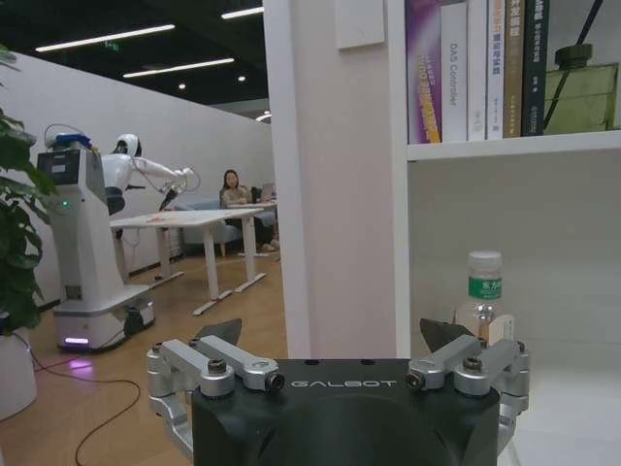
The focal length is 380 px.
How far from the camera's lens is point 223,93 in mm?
6595

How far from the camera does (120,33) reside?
6.211 metres

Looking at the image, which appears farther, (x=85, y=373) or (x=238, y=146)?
(x=238, y=146)

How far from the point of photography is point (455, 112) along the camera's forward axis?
1.605 ft

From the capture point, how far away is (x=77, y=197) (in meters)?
2.306

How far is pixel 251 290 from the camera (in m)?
3.623

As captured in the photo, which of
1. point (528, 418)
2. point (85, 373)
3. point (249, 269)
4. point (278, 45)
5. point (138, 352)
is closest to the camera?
point (528, 418)

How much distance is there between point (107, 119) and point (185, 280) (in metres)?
1.916

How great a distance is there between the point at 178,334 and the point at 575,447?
2.581m

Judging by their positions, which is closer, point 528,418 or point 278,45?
point 528,418

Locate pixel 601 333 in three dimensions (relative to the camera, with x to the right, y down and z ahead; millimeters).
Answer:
(503, 165, 655)

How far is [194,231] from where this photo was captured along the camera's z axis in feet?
16.979

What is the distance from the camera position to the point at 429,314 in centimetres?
72.6

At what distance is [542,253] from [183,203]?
15.860 ft

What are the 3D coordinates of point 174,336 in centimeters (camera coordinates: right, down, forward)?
(-95.0, 67.9, 262.9)

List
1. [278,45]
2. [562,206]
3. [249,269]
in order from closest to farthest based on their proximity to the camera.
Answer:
[562,206]
[278,45]
[249,269]

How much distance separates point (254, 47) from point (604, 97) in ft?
22.734

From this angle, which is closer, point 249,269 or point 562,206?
point 562,206

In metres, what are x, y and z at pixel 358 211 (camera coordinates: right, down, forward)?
(0.091, -0.052, 0.738)

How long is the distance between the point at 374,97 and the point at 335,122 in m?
0.084

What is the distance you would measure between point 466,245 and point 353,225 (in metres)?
0.210

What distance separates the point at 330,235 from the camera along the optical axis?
2.508ft

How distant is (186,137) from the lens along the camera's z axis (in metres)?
5.255
